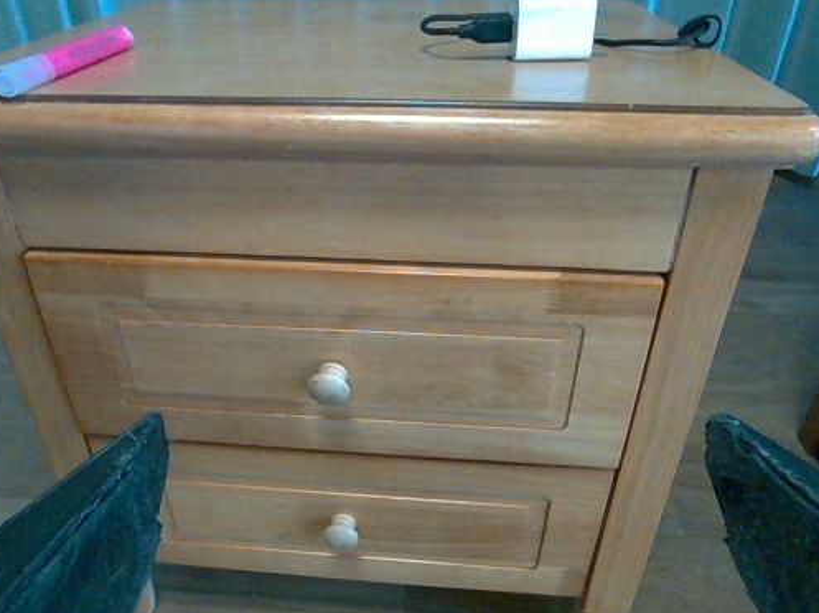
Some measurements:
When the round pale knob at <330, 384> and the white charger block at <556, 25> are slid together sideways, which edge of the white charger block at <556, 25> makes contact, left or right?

left

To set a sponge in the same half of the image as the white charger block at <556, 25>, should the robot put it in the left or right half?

right

